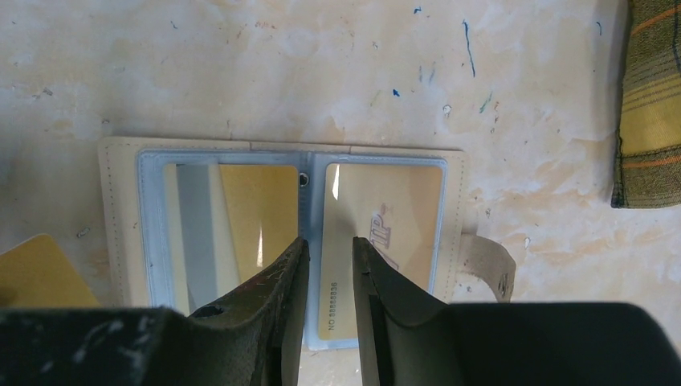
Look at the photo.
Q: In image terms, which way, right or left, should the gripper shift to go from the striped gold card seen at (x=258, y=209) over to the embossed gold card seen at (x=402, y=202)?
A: Right
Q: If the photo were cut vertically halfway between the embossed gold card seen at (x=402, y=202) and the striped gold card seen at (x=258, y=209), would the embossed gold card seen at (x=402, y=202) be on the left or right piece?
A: Right
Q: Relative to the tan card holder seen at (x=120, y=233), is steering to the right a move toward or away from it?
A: Away from
